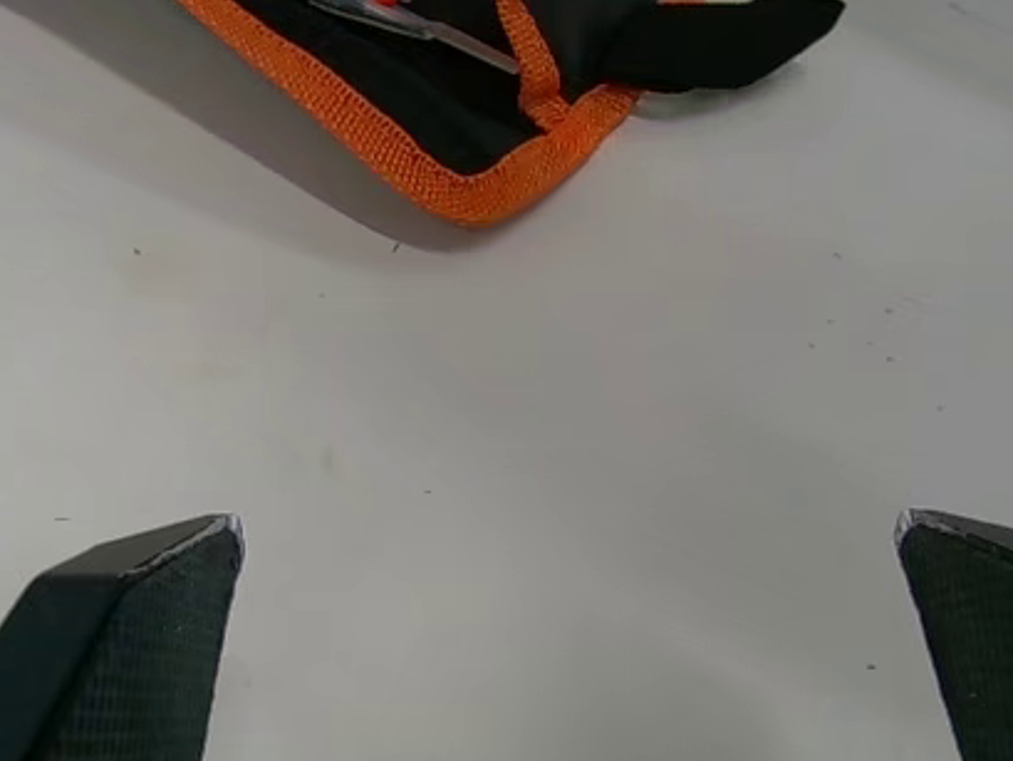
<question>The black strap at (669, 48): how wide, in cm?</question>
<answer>Best guess: 1.7 centimeters.</answer>
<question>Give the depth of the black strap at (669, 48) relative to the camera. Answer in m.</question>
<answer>Its depth is about 0.193 meters.</answer>
